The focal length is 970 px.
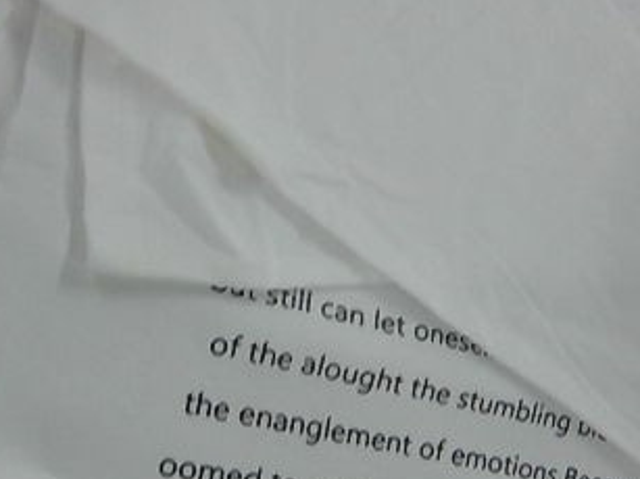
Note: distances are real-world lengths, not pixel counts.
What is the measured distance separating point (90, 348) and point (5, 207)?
0.170 ft

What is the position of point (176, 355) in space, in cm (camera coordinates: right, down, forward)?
(-4.6, 3.7, 30.8)

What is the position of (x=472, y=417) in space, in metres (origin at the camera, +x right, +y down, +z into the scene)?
(0.055, 0.064, 0.352)

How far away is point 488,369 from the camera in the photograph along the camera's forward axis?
359 millimetres

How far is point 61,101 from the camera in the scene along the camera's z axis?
309mm

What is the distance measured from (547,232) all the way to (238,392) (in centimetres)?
14.4

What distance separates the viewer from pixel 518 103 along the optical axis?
381mm

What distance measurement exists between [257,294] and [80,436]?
0.236ft

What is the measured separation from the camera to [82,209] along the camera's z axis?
0.304m

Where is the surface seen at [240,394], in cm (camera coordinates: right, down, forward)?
(-2.6, 5.0, 31.4)

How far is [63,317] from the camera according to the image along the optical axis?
29.9 cm

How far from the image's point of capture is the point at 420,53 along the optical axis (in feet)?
1.200

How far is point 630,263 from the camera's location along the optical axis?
1.301 feet

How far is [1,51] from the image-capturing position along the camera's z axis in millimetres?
307

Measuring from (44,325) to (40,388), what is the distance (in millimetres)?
19

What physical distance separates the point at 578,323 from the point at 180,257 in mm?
164

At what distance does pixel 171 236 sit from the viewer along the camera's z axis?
1.018 feet
